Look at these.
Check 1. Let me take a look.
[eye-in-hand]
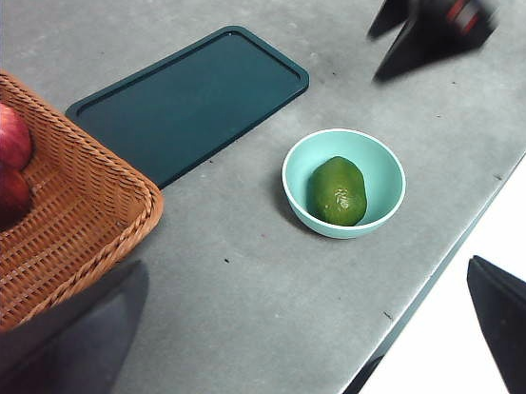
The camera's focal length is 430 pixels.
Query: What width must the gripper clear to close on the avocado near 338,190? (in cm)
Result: 5.6
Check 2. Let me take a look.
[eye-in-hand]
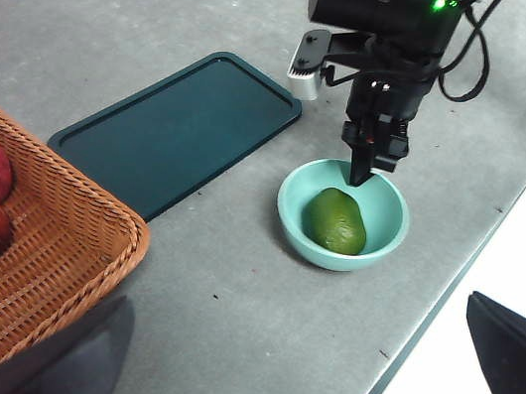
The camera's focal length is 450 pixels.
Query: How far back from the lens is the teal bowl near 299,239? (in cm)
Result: 40.8
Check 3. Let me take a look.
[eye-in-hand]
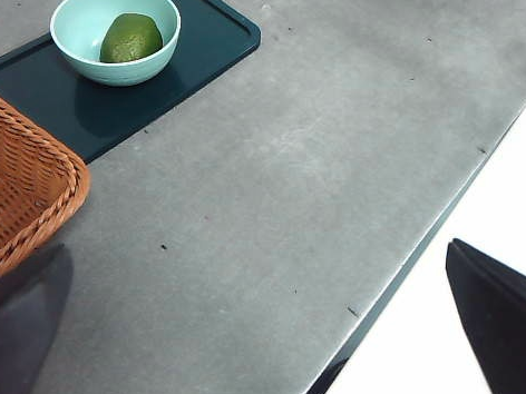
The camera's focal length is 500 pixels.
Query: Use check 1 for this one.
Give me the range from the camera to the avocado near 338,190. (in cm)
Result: 42.0
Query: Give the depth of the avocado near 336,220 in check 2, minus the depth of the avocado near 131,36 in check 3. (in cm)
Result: -8.5
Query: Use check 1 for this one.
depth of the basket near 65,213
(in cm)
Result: 42.1
